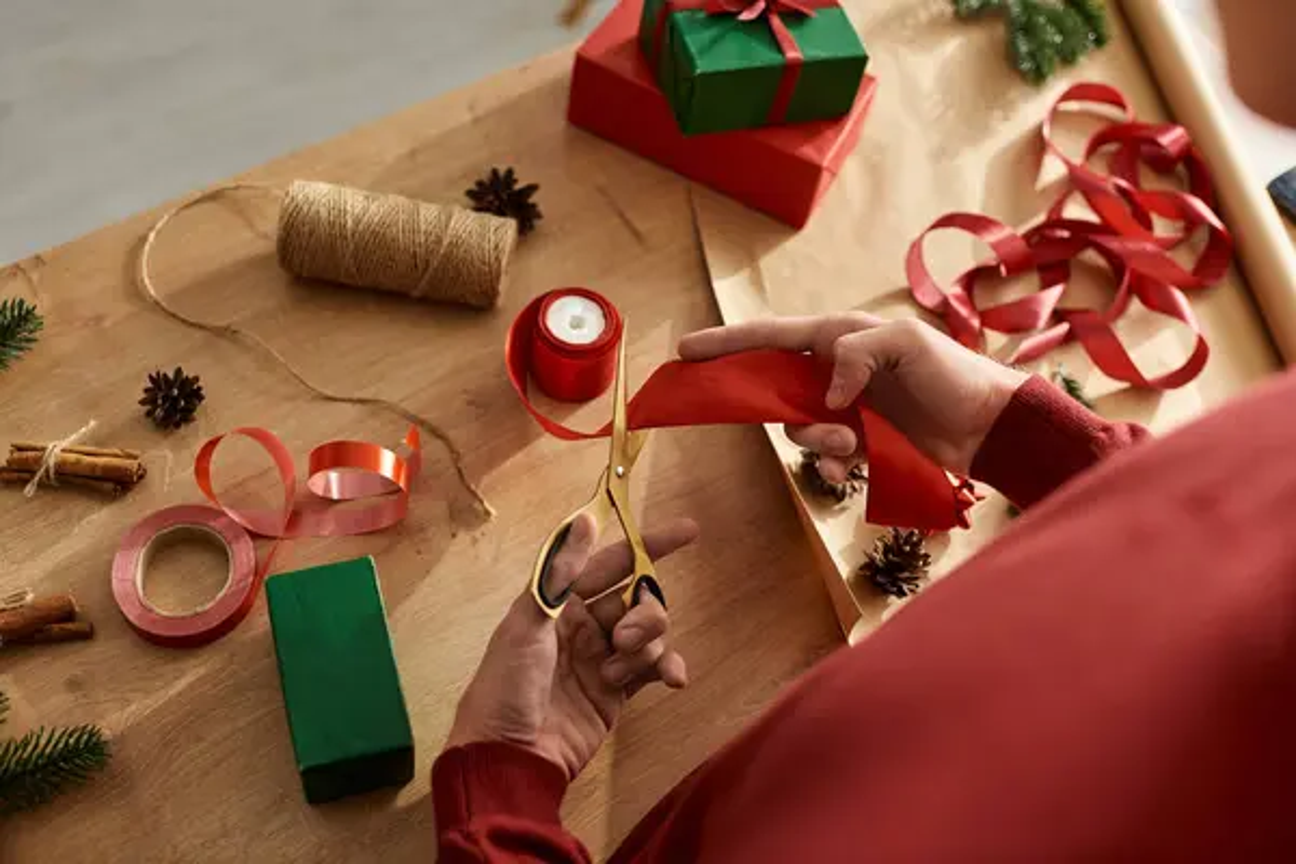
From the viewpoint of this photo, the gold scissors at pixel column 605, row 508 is 105.8 centimeters away.
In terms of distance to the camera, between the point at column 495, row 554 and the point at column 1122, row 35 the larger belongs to the point at column 1122, row 35.
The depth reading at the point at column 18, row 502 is 107.5 centimeters.
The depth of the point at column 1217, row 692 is 71.7 centimeters.
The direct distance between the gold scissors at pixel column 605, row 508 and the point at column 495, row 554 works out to 7.8 centimeters.
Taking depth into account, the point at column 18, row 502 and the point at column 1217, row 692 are 65.7 centimeters apart.
